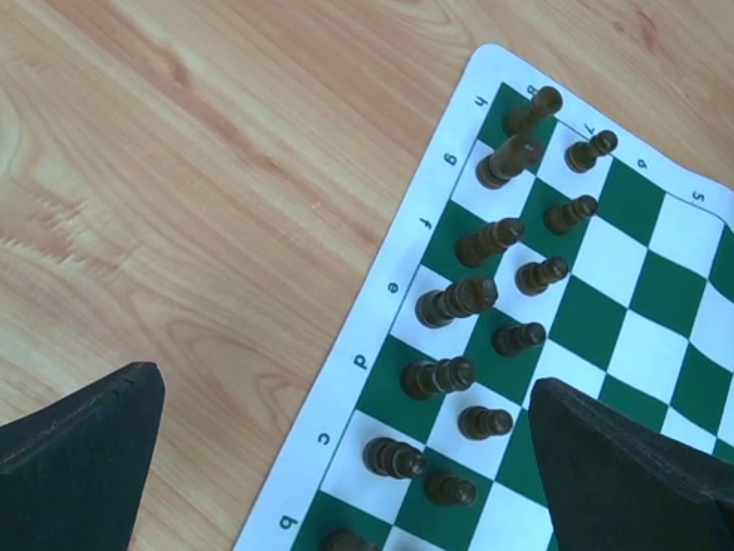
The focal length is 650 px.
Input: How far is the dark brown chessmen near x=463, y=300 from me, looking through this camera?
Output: ~25.9 centimetres
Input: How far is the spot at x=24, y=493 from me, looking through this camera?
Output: ~8.4 centimetres
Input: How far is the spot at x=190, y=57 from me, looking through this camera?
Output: ~29.0 centimetres
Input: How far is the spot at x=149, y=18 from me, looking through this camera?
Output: ~28.9 centimetres
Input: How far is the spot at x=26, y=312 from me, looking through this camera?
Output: ~24.5 centimetres
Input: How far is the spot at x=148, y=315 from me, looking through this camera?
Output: ~26.0 centimetres
